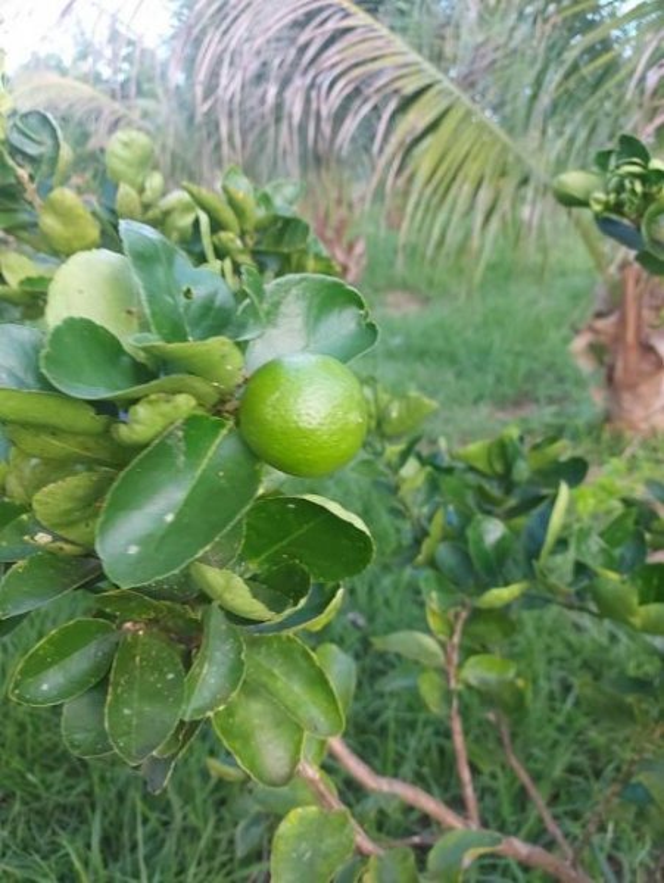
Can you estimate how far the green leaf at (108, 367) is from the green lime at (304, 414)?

6.6cm

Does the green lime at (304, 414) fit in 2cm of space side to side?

No

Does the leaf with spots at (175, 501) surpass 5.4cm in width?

No

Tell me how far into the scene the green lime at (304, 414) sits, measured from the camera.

It's roughly 45.3cm from the lens.

